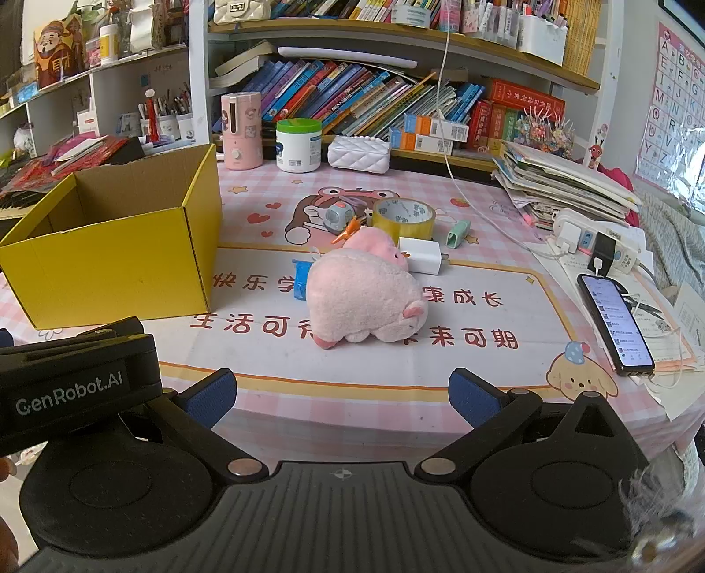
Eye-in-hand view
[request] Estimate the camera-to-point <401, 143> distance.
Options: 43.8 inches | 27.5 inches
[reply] 27.5 inches
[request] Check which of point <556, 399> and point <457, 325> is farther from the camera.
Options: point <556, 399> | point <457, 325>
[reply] point <457, 325>
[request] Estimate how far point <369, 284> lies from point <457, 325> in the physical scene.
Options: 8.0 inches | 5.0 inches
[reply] 5.0 inches
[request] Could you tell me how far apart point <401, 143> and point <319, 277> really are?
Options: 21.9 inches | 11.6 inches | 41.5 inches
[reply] 21.9 inches
